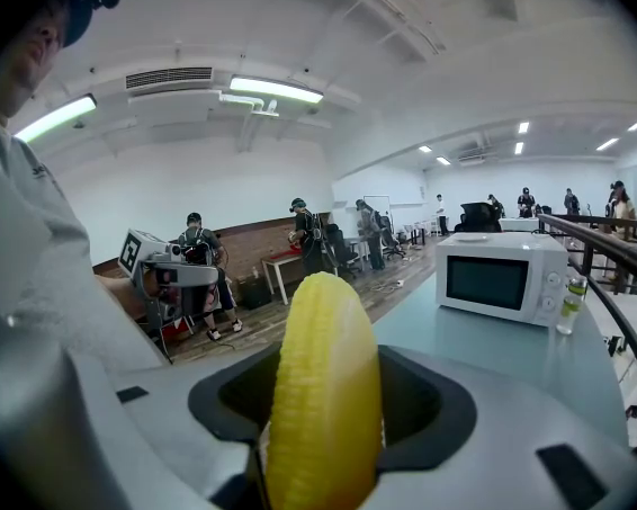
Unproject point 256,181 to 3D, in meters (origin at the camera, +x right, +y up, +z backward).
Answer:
(-1.142, 1.322, -2.888)

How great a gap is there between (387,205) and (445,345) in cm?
486.9

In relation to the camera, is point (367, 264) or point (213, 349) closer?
point (213, 349)

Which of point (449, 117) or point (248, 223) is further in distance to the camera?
point (248, 223)

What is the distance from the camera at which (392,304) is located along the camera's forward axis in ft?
6.62

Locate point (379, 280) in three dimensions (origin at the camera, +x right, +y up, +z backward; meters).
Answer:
(1.091, -0.463, -2.885)

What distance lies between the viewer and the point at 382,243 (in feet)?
11.68

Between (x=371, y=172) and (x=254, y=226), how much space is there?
3.42m

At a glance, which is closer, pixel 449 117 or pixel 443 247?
pixel 443 247

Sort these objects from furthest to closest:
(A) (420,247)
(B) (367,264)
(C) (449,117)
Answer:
(A) (420,247)
(B) (367,264)
(C) (449,117)

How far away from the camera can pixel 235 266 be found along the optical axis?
286.6 cm

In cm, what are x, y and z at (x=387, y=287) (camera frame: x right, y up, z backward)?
(110.3, -52.4, -254.9)

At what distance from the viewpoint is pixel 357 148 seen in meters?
2.86

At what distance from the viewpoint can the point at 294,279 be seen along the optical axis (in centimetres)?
349.8

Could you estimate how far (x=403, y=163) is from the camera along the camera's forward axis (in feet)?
16.10

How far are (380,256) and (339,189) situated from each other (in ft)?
5.85

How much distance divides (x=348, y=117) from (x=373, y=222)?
216.5 cm

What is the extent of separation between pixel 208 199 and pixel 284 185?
4.554ft

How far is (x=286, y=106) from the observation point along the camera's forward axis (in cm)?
215.6

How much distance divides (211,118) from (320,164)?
2.31 m

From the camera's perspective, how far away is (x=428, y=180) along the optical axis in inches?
215.20

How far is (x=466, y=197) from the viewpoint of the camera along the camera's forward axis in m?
4.65

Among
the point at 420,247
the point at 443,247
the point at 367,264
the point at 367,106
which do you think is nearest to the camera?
the point at 443,247
